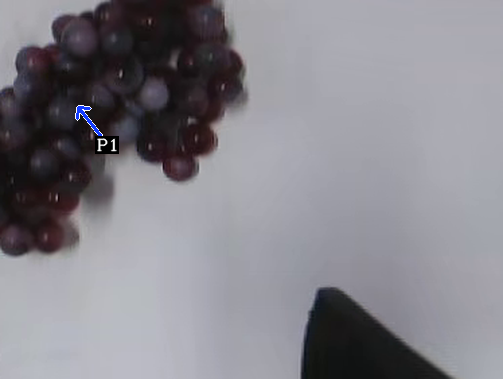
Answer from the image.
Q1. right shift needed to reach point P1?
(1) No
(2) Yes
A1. 1

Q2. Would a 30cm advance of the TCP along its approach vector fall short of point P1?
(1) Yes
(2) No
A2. 2

